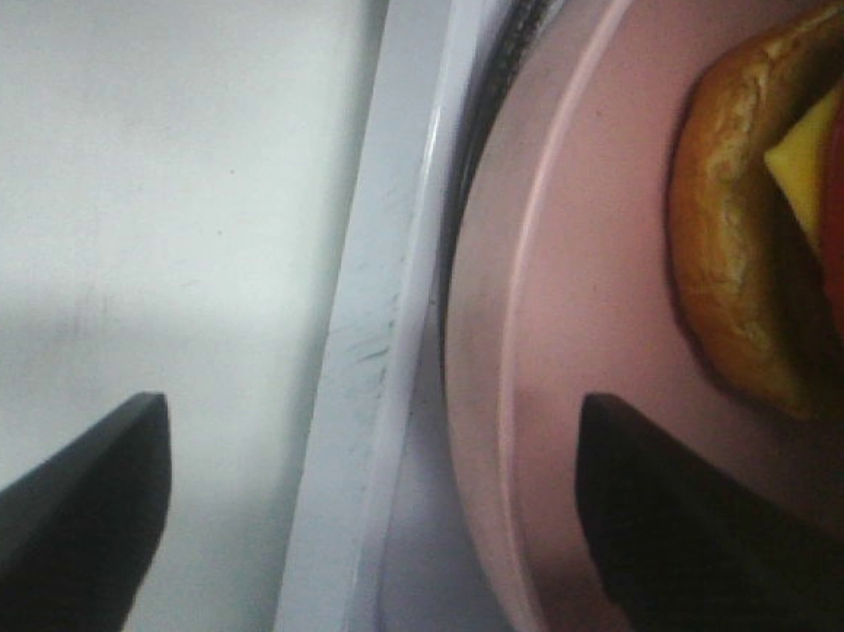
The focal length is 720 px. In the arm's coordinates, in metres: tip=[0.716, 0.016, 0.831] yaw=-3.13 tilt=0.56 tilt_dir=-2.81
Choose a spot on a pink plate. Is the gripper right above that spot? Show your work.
Pink plate: pixel (575, 312)
Going straight down, the gripper lands at: (217, 326)
Offset right in the image ~ 0.068 m
Offset up in the image ~ 0.007 m
Image right, in the arm's axes = (cos(yaw), sin(yaw)) = (cos(-3.13), sin(-3.13)) = (-1.000, -0.012)
Image up, in the arm's axes = (-sin(yaw), cos(yaw)) = (0.012, -1.000)
Move = offset right * image right + offset up * image up = 0.068 * (-1.000, -0.012) + 0.007 * (0.012, -1.000) = (-0.068, -0.008) m
New position = tip + move = (0.716, 0.016) + (-0.068, -0.008) = (0.648, 0.008) m
Distance to move = sqrt((-0.068)**2 + (-0.008)**2) = 0.068 m
Lined up (within 0.02 m)? 0.068 >= 0.02, so no
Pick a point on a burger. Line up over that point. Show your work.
Burger: pixel (755, 232)
Going straight down, the gripper lands at: (217, 326)
Offset right in the image ~ 0.099 m
Offset up in the image ~ 0.028 m
Image right, in the arm's axes = (cos(yaw), sin(yaw)) = (cos(-3.13), sin(-3.13)) = (-1.000, -0.012)
Image up, in the arm's axes = (-sin(yaw), cos(yaw)) = (0.012, -1.000)
Move = offset right * image right + offset up * image up = 0.099 * (-1.000, -0.012) + 0.028 * (0.012, -1.000) = (-0.099, -0.029) m
New position = tip + move = (0.716, 0.016) + (-0.099, -0.029) = (0.617, -0.013) m
Distance to move = sqrt((-0.099)**2 + (-0.029)**2) = 0.103 m
Lined up to begin with (within 0.02 m)? 0.103 >= 0.02, so no
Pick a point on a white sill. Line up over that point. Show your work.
White sill: pixel (378, 299)
Going straight down, the gripper lands at: (217, 326)
Offset right in the image ~ 0.024 m
Offset up in the image ~ 0.013 m
Image right, in the arm's axes = (cos(yaw), sin(yaw)) = (cos(-3.13), sin(-3.13)) = (-1.000, -0.012)
Image up, in the arm's axes = (-sin(yaw), cos(yaw)) = (0.012, -1.000)
Move = offset right * image right + offset up * image up = 0.024 * (-1.000, -0.012) + 0.013 * (0.012, -1.000) = (-0.024, -0.013) m
New position = tip + move = (0.716, 0.016) + (-0.024, -0.013) = (0.692, 0.003) m
Distance to move = sqrt((-0.024)**2 + (-0.013)**2) = 0.027 m
Lined up to begin with (within 0.02 m)? 0.027 >= 0.02, so no
